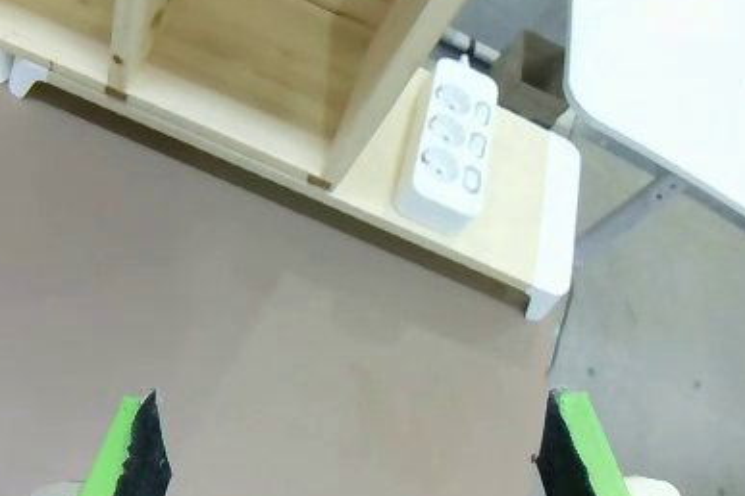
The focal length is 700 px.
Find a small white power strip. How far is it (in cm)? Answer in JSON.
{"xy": [443, 181], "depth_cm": 60.1}
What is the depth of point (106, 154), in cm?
60.3
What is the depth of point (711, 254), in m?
2.224
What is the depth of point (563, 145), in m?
0.739
